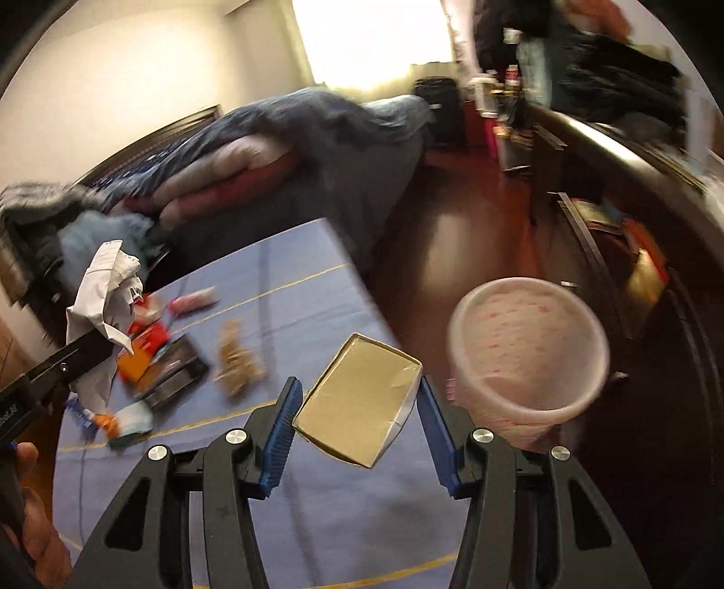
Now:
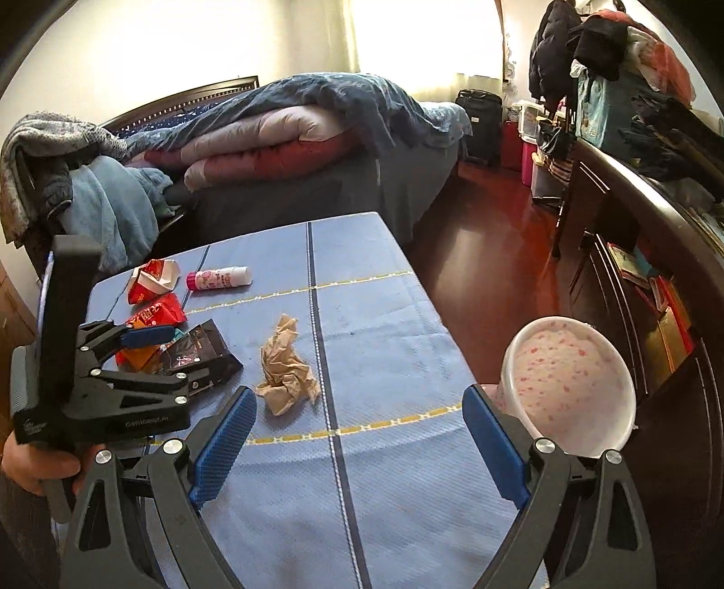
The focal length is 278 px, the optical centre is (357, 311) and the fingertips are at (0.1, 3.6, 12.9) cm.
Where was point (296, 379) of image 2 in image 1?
[238, 366]
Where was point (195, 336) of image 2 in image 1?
[173, 349]
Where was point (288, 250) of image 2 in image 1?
[246, 267]
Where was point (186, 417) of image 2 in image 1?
[171, 410]
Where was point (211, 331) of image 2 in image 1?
[185, 343]
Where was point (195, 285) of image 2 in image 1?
[176, 310]
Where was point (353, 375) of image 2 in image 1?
[293, 356]
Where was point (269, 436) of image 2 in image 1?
[227, 413]
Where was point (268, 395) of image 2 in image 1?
[222, 381]
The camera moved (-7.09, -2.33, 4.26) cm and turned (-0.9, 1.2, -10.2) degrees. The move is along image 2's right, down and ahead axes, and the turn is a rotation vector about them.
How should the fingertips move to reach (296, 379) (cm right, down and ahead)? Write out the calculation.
Match in image 1: (238, 366)
Lens distortion: too large to triangulate
Depth by eye ≈ 18.9 cm
Right of the camera ≈ -4.3 cm
Down from the camera ≈ 4.8 cm
From the fingertips = (right, down, depth) − fingertips = (-4.3, 4.8, 18.9) − (0.1, 3.6, 12.9) = (-4.4, 1.2, 6.0) cm
Would the fingertips close on that exact spot? no
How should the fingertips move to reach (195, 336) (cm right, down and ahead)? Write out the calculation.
Match in image 1: (173, 349)
Lens distortion: too large to triangulate
Depth by eye ≈ 21.7 cm
Right of the camera ≈ -14.4 cm
Down from the camera ≈ 2.3 cm
From the fingertips = (right, down, depth) − fingertips = (-14.4, 2.3, 21.7) − (0.1, 3.6, 12.9) = (-14.5, -1.3, 8.8) cm
Would the fingertips close on that exact spot? no
